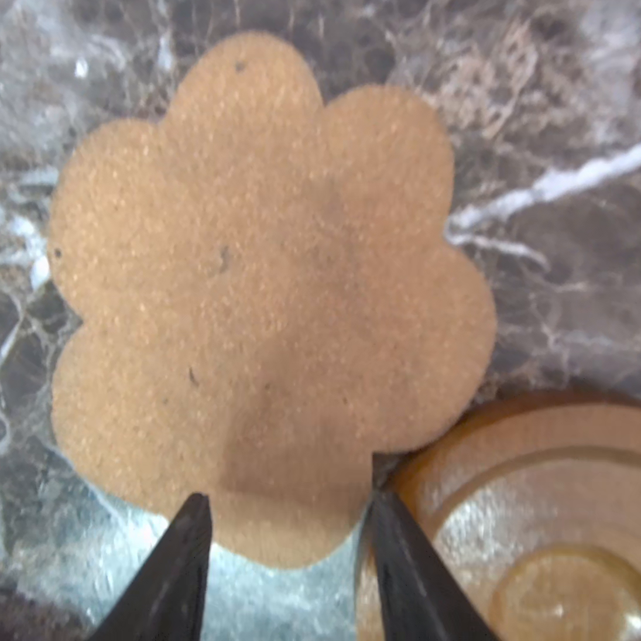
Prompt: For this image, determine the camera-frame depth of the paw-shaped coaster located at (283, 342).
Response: Approximately 10.0 cm.

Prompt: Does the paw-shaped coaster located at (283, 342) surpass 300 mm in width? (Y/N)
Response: N.

